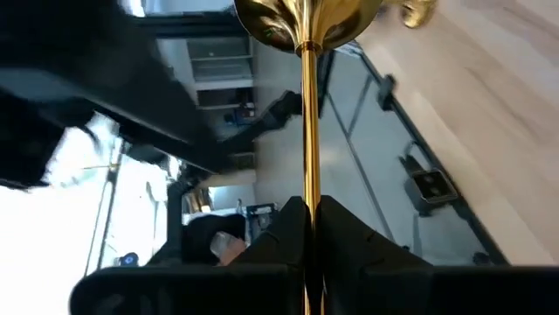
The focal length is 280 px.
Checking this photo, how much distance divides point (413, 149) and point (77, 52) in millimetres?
427

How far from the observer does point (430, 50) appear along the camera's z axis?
1.216 feet

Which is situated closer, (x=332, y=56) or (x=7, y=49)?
(x=7, y=49)

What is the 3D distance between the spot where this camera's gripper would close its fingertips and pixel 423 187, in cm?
29.3

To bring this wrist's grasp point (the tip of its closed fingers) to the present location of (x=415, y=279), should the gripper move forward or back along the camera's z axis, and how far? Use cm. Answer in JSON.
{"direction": "back", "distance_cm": 7.1}

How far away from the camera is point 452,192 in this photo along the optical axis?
34.4 centimetres

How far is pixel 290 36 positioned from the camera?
5.15 inches

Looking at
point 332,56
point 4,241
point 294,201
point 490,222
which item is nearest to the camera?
point 294,201

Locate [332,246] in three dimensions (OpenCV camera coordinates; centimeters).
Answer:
(1.4, 2.3, 7.6)

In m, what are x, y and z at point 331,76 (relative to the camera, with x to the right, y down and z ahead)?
(0.130, -0.213, 0.723)

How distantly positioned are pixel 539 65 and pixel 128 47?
318mm

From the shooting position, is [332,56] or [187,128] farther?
[332,56]

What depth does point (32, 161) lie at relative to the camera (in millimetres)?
155

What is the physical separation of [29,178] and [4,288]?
3.221 metres

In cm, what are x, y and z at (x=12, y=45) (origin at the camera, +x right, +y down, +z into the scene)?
(-9.6, -4.1, 10.0)

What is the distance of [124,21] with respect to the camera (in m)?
0.115

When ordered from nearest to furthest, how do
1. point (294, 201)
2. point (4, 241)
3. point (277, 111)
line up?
point (294, 201)
point (277, 111)
point (4, 241)

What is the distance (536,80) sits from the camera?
24.7 cm

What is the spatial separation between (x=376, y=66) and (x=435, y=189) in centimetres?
26.1

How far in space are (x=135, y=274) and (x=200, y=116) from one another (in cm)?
8.9

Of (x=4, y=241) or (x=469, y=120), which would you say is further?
(x=4, y=241)

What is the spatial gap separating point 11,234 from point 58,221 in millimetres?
452

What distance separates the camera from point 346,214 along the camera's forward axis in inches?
3.36

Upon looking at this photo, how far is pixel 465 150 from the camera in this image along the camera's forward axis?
334 mm

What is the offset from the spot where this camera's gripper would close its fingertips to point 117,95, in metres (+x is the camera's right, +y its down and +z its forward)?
(-0.076, -0.044, 0.002)

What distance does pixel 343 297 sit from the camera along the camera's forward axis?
6.8cm

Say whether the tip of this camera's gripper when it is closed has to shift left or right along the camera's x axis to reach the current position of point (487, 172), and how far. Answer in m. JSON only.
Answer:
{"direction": "right", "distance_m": 0.217}
